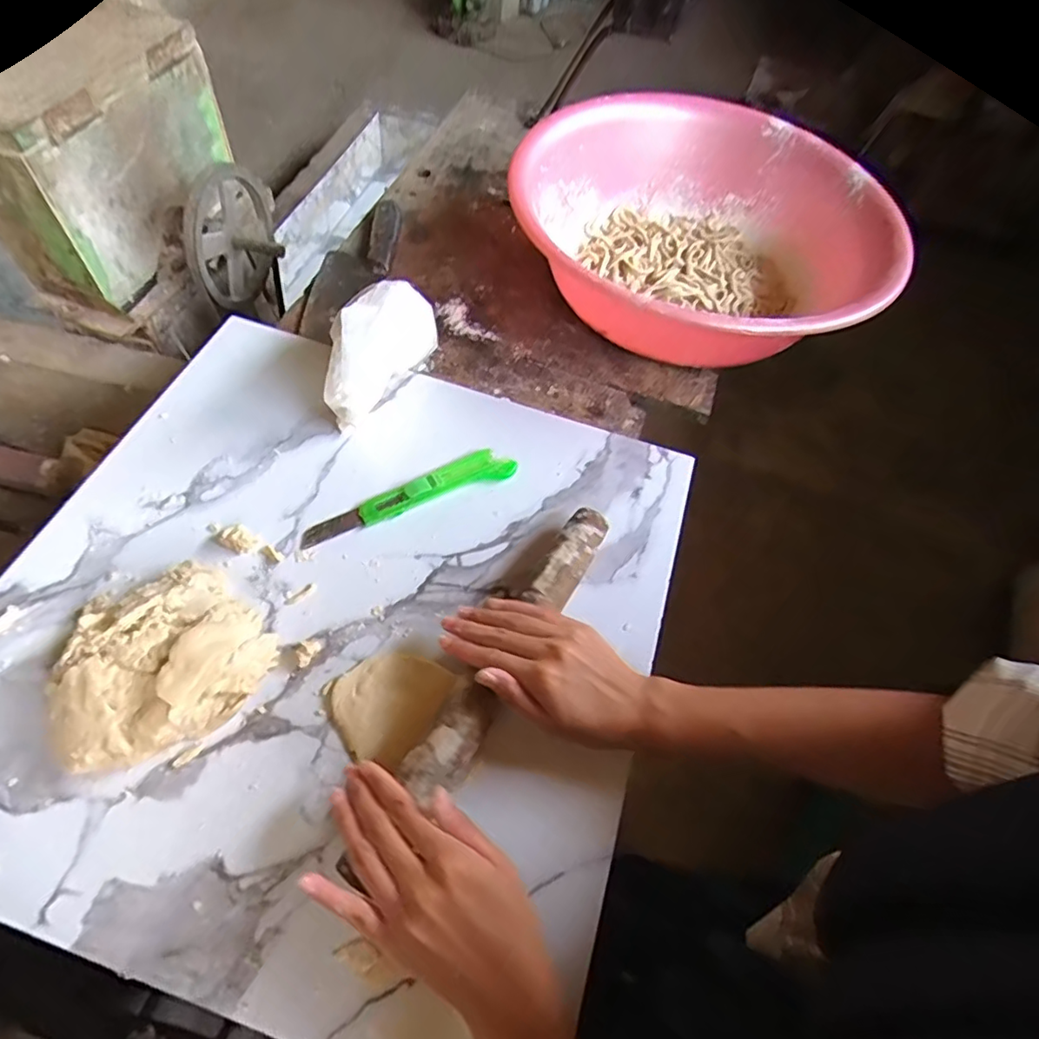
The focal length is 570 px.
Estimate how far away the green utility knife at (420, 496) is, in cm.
50.3
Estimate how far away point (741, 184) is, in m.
0.57
